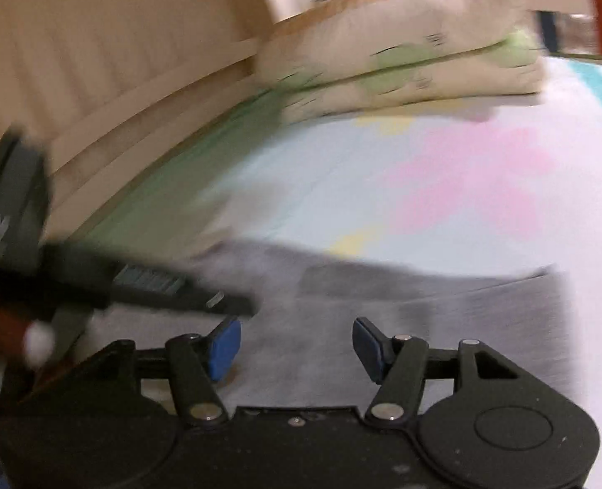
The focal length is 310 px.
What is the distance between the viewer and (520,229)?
29.3cm

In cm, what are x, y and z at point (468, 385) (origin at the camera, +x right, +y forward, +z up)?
(4.0, 6.1, -3.3)

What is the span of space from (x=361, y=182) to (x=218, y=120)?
2.496 feet

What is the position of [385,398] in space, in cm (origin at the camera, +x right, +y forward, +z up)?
(1.9, 6.1, -3.4)

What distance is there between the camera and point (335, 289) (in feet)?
1.107

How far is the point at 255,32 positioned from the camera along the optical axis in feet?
3.527

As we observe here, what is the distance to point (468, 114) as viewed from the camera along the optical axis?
1.715 ft

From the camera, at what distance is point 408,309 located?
28.2 centimetres

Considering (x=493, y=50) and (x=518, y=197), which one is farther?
(x=493, y=50)

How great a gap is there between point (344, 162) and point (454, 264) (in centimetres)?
32.2

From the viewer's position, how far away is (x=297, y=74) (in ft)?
2.260

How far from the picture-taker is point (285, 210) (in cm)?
50.6

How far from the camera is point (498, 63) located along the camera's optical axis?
47.3cm

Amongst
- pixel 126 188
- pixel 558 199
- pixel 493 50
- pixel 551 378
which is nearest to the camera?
pixel 551 378

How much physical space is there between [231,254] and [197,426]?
419mm

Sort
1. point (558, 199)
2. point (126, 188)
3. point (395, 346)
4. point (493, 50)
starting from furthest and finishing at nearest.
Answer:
point (126, 188) → point (493, 50) → point (558, 199) → point (395, 346)

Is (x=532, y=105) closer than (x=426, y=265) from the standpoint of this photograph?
No

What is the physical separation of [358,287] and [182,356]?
0.265 metres

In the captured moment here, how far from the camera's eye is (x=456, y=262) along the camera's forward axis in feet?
0.989

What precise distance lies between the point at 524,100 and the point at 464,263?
0.500 m

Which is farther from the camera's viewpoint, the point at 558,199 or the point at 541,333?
the point at 558,199

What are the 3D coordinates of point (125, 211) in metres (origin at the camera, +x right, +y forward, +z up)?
(-0.527, 0.826, 0.102)

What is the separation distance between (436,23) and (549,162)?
36.0cm
